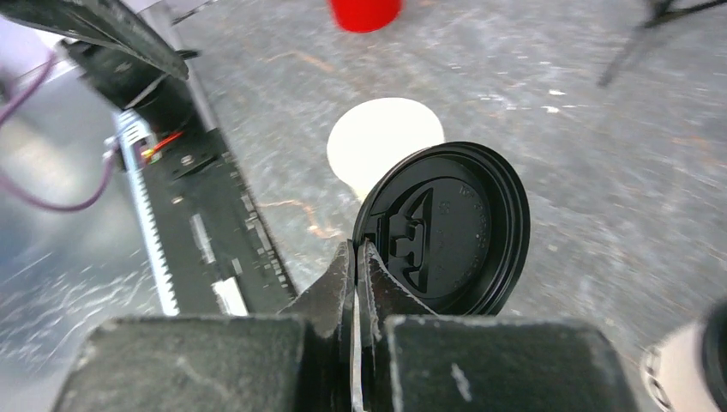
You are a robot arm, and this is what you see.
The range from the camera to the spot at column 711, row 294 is 0.296 metres.
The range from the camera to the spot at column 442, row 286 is 0.172 metres.
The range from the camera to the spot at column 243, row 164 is 0.457 metres.
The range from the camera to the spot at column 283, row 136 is 0.463 metres.
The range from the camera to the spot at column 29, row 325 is 0.417 metres.
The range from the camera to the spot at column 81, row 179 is 0.504 metres.
